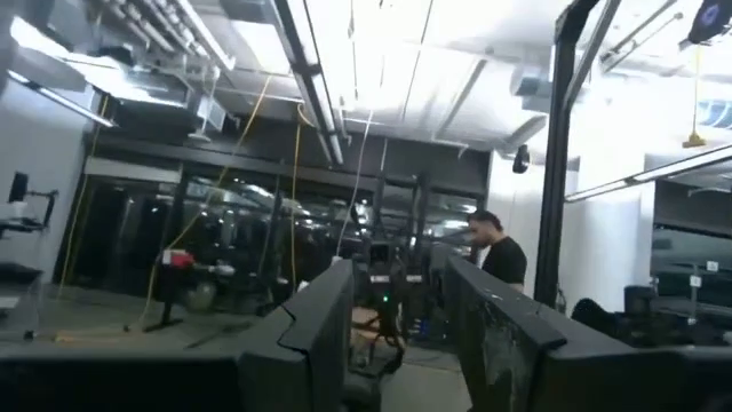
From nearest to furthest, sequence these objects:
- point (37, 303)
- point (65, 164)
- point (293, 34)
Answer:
point (293, 34)
point (37, 303)
point (65, 164)

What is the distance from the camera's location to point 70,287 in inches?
189.19

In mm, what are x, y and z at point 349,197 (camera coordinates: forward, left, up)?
(5049, 258, 167)

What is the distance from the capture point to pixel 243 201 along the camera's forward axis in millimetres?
4960

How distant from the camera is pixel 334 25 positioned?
3.136m

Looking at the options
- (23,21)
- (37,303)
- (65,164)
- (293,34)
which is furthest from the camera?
(65,164)

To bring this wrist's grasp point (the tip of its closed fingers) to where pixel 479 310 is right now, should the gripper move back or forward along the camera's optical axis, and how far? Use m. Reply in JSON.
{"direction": "back", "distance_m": 0.029}

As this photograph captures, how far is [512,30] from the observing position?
9.345 feet

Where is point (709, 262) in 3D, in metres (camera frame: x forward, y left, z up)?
(4.275, -3.980, -0.616)

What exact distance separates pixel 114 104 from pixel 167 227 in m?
1.941

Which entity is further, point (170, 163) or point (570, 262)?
point (170, 163)

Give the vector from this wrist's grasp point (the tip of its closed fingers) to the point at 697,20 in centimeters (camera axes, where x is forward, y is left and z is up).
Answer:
(207.9, -194.7, 114.8)

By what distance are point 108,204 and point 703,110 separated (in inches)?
259.54

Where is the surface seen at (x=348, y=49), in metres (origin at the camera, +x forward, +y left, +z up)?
(3.435, 0.187, 1.486)

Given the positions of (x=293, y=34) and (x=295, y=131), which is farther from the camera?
(x=295, y=131)

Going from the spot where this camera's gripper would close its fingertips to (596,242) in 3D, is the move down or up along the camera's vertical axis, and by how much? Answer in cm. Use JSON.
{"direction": "down", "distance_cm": 34.7}

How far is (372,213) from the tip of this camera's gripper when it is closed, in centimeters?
488.5

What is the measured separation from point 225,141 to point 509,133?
3.802m

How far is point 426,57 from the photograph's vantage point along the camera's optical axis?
3.381 meters

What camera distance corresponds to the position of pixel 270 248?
15.848 ft

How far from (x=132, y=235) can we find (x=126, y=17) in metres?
2.768

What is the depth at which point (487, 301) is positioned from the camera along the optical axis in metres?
0.077

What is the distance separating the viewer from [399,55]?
3.385m

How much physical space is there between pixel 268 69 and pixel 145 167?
7.848 ft

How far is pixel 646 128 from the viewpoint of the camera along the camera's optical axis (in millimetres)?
3609

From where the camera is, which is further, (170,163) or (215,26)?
(170,163)

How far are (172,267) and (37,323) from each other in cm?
128.3
